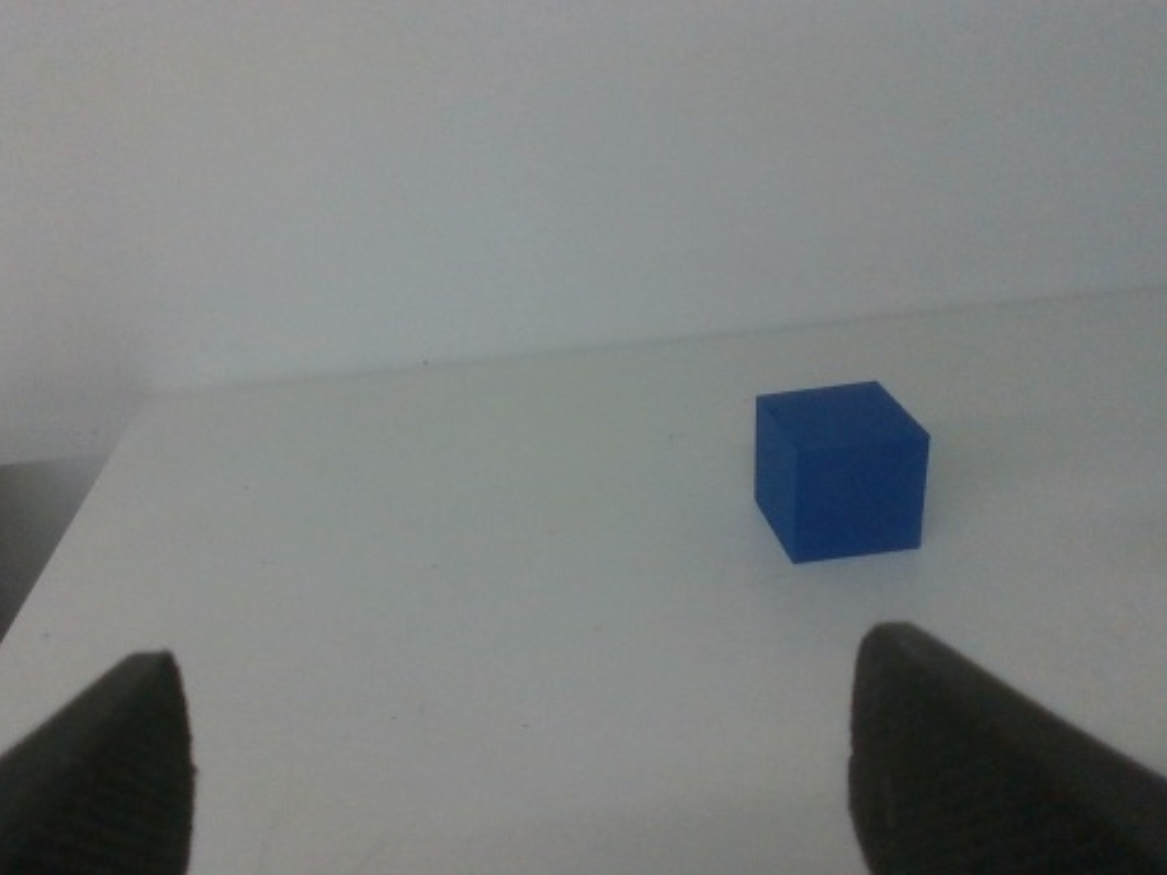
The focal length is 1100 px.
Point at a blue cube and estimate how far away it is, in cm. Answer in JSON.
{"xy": [842, 441], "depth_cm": 41.7}
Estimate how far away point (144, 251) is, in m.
0.616
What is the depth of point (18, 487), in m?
0.686
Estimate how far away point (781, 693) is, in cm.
37.1
